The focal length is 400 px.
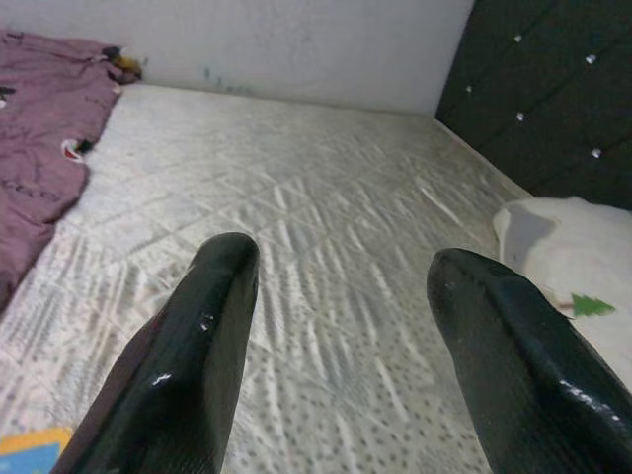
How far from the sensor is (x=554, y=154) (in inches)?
41.07

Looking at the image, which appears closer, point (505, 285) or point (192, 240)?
point (505, 285)

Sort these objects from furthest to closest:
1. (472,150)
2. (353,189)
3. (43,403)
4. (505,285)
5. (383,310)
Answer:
1. (472,150)
2. (353,189)
3. (383,310)
4. (43,403)
5. (505,285)

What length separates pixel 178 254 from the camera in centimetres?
64.7

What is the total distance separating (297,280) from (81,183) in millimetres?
453

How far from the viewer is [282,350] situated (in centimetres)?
53.2

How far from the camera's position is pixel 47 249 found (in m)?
0.602

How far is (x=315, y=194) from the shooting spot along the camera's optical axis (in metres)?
0.894

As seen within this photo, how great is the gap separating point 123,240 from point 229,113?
25.86 inches

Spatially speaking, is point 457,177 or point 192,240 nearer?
point 192,240

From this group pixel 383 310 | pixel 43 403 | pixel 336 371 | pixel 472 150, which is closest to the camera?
pixel 43 403

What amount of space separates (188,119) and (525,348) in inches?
45.01

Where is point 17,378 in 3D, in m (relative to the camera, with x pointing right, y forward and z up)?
(-0.329, 0.437, -0.151)

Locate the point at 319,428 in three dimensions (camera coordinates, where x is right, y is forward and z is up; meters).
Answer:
(0.001, 0.454, -0.213)

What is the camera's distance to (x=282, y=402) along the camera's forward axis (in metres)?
0.471

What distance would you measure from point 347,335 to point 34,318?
1.331 ft

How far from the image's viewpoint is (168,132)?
997mm

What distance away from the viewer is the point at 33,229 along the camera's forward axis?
0.612 meters

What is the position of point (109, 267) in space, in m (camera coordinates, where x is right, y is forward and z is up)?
(-0.312, 0.596, -0.040)

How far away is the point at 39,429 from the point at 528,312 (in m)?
0.489

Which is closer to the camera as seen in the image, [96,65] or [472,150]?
[96,65]

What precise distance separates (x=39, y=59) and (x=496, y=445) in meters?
1.379

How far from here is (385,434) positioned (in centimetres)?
46.2
